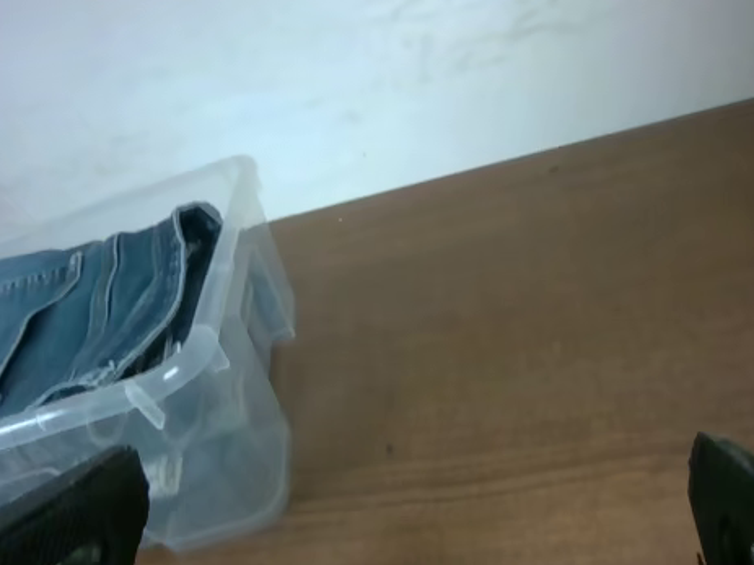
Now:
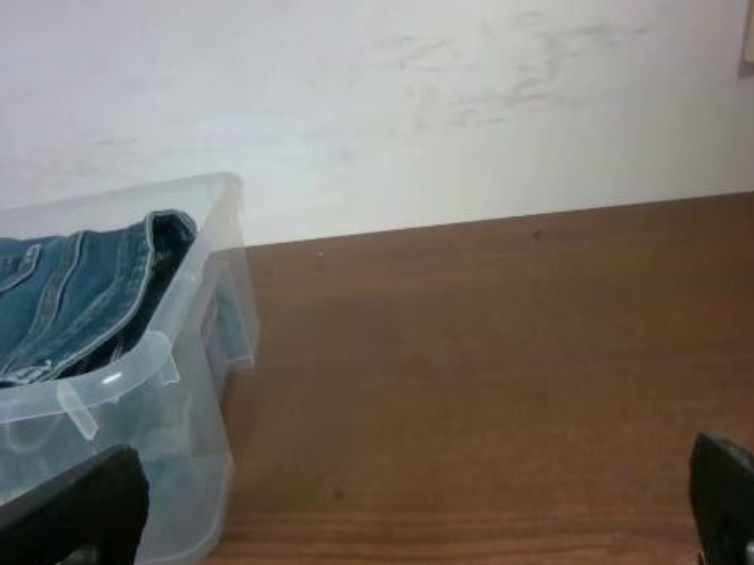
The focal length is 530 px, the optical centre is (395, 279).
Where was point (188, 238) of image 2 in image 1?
[214, 227]
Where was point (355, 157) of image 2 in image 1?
[363, 117]
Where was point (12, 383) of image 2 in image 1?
[84, 386]
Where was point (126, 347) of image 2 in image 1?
[175, 337]
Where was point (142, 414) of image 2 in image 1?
[201, 398]
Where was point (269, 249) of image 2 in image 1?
[293, 221]
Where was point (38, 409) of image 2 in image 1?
[111, 408]
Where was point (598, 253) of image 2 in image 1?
[618, 181]
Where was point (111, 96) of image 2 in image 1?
[117, 94]
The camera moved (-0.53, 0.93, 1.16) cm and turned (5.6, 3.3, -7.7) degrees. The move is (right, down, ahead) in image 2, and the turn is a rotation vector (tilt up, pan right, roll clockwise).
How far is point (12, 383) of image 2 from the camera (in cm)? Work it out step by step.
Same point in image 1: (84, 386)
Lens distortion: small
Corrected for the turn = (84, 386) rotated by (-5.6, -3.3, 7.7) degrees = (18, 398)
Disparity in y = 398 − 383 = 15 px
Pixels from centre = 398 − 279 = 119 px
Depth = (focal length × move down − pixels from centre × move ahead) / disparity = (530 × 0.93 − 119 × 1.16) / 15 = (492.9 − 138.04) / 15 = 354.86 / 15 = 23.7 cm
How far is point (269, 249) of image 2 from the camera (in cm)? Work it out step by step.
Same point in image 1: (293, 221)
Lens distortion: small
Corrected for the turn = (293, 221) rotated by (-5.6, -3.3, 7.7) degrees = (267, 257)
Disparity in y = 257 − 249 = 8 px, too small to triangulate
Depth ≈ 63.1 cm
